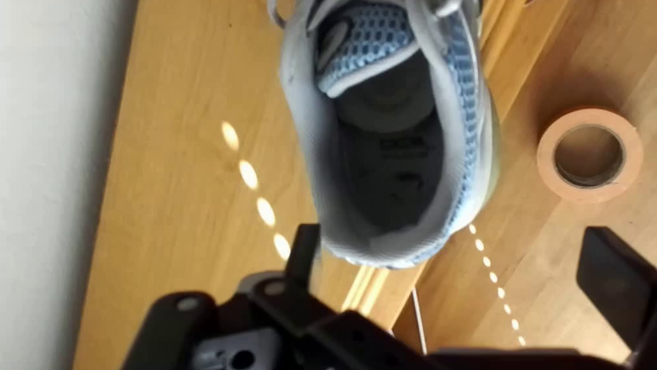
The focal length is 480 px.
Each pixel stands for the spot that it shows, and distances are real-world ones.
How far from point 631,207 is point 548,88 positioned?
0.624 ft

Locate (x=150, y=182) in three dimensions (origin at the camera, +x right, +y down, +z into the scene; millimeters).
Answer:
(-134, -2, 373)

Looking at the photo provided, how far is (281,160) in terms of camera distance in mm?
321

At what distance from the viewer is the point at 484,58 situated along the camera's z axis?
0.847 feet

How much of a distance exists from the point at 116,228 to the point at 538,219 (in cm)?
54.0

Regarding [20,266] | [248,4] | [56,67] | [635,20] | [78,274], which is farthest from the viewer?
[635,20]

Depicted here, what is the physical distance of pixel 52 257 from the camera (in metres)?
0.44

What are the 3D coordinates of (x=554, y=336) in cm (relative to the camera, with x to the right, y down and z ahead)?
(33.8, 22.8, 70.3)

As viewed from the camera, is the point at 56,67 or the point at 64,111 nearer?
the point at 56,67

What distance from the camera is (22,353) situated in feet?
1.55

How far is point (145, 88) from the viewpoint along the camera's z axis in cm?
35.1

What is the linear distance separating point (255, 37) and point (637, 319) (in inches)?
10.06

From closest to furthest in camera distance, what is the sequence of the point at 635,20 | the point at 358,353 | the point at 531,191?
1. the point at 358,353
2. the point at 635,20
3. the point at 531,191

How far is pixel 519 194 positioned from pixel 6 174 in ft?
1.94

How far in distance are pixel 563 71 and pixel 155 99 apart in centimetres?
50.3

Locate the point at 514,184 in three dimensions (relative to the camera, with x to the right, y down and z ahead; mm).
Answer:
(264, -1, 669)

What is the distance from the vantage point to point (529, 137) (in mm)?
645

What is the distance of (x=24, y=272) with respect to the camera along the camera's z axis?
1.401 feet

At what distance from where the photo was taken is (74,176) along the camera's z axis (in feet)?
1.38

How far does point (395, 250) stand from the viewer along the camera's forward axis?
0.19 metres

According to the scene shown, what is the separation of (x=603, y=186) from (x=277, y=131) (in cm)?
45.6

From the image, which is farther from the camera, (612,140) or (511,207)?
(511,207)

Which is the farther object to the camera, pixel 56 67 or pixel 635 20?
pixel 635 20
